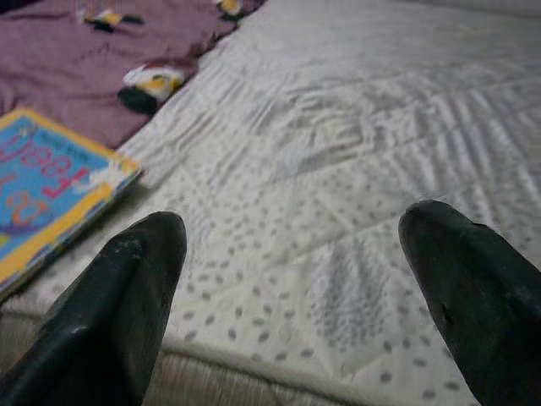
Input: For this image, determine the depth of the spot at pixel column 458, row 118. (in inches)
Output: Around 21.0 in
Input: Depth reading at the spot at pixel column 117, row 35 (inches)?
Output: Around 26.0 in
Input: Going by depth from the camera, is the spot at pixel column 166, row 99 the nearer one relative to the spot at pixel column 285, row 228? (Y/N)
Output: N
